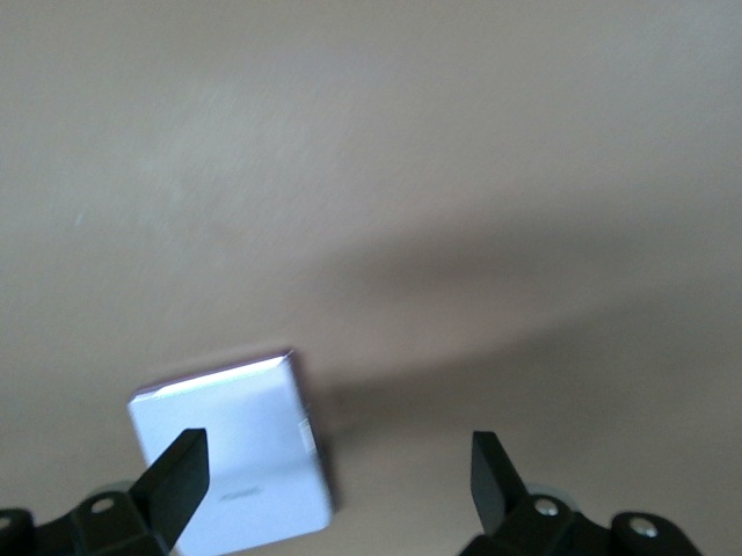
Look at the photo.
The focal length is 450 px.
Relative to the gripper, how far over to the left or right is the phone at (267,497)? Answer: 3.9 centimetres to the left
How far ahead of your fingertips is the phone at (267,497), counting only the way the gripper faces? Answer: roughly 4.1 centimetres
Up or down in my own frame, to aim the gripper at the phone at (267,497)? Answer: down
